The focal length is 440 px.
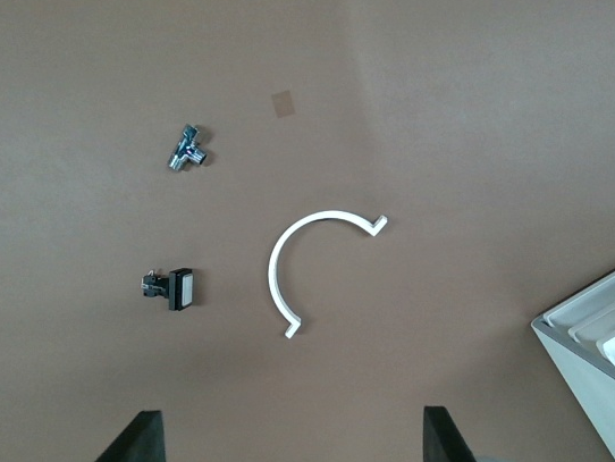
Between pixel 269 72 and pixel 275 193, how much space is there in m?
0.149

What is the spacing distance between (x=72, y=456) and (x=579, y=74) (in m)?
0.841

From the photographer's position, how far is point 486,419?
578 millimetres

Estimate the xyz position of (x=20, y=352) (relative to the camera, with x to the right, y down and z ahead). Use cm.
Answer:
(-38.9, 16.5, 59.9)

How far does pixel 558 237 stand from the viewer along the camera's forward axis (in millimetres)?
552

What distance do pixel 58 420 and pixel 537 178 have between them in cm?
71.9

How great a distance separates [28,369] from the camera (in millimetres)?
601

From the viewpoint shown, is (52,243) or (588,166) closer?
(588,166)

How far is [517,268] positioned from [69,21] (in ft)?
2.104

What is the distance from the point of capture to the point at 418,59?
0.542 m

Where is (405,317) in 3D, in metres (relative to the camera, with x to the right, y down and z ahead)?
(0.130, 0.114, 0.571)

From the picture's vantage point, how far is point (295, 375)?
585 millimetres

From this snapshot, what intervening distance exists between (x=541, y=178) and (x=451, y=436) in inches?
20.14

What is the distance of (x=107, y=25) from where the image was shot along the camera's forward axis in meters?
0.555

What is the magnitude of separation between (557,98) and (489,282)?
0.799 ft

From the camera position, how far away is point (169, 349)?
590mm

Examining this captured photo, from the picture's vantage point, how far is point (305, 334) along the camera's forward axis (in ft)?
1.900

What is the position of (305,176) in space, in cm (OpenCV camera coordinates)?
(-0.2, -6.8, 56.1)

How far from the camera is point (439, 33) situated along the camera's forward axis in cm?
53.8

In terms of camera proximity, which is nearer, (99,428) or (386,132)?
(386,132)

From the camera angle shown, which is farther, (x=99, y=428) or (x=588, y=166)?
(x=99, y=428)
